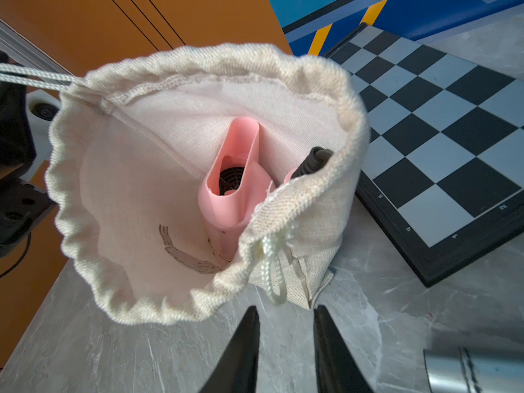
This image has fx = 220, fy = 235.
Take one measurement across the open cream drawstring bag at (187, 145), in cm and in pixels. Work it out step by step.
Actual size ≈ 10.7 cm
Edge pixels: (177, 49), (206, 317)
Size in the image = √((206 - 177)² + (317 - 49)²) = 270 px
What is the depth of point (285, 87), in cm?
9.6
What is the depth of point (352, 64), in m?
0.305
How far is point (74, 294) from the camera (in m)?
0.460
